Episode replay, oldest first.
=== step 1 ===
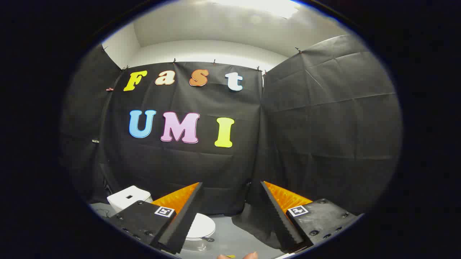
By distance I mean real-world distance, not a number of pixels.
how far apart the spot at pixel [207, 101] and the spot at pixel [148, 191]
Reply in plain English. The vector from the spot at pixel [207, 101] to the spot at pixel [148, 191] has a length of 132.1cm.
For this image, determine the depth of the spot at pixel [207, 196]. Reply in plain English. The distance between the lens and the spot at pixel [207, 196] is 98.8cm.
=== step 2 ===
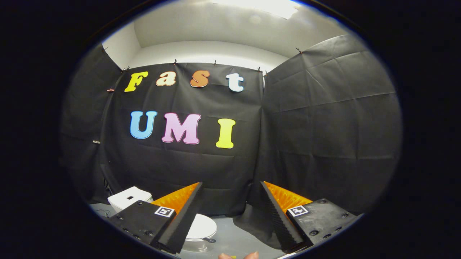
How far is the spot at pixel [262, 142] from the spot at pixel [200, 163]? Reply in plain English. From the spot at pixel [262, 142] to the spot at pixel [200, 163] it is 62.7cm.
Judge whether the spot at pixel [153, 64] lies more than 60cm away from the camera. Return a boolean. true
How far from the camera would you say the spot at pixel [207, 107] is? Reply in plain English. From the viewpoint of this photo, the spot at pixel [207, 107] is 105.8cm away.
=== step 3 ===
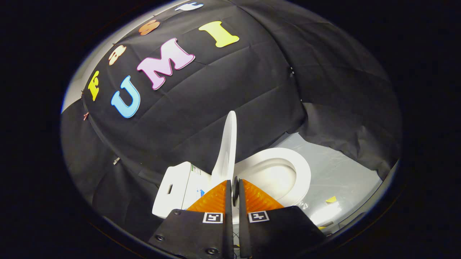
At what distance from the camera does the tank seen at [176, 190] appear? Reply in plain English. Relative to the camera, the tank seen at [176, 190] sits at a depth of 40.4cm.
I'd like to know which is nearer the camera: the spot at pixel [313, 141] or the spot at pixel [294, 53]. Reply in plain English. Looking at the spot at pixel [313, 141] and the spot at pixel [294, 53], what sits nearer the lens is the spot at pixel [294, 53].
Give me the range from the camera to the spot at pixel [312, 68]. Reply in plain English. Along the camera's viewing axis, the spot at pixel [312, 68] is 50.9cm out.
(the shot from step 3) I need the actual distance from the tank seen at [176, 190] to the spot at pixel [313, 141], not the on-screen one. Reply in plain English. Between the tank seen at [176, 190] and the spot at pixel [313, 141], the distance is 129.4cm.
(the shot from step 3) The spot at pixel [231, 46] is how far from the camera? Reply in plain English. From the look of it, the spot at pixel [231, 46] is 56.2cm from the camera.
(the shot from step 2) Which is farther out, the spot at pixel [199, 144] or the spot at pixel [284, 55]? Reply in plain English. Out of the spot at pixel [199, 144] and the spot at pixel [284, 55], the one further from the camera is the spot at pixel [284, 55].
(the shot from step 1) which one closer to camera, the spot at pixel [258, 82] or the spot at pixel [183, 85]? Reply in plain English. Looking at the spot at pixel [258, 82] and the spot at pixel [183, 85], what sits nearer the lens is the spot at pixel [183, 85].
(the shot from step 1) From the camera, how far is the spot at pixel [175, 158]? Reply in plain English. The camera depth at the spot at pixel [175, 158] is 95.4cm.
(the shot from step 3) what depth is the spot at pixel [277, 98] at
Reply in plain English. The spot at pixel [277, 98] lies at roughly 85.4cm from the camera.
